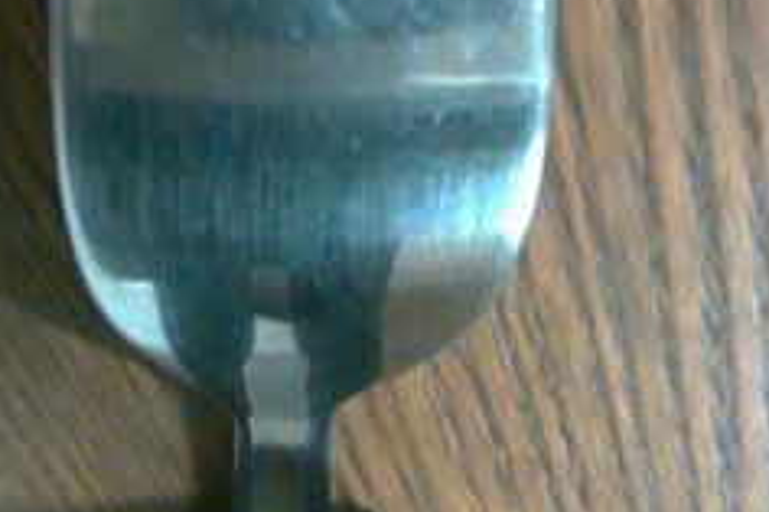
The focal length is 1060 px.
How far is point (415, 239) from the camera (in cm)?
7.5
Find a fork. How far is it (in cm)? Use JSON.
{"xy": [301, 53], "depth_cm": 6.9}
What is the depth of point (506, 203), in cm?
7.5
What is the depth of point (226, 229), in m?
0.074
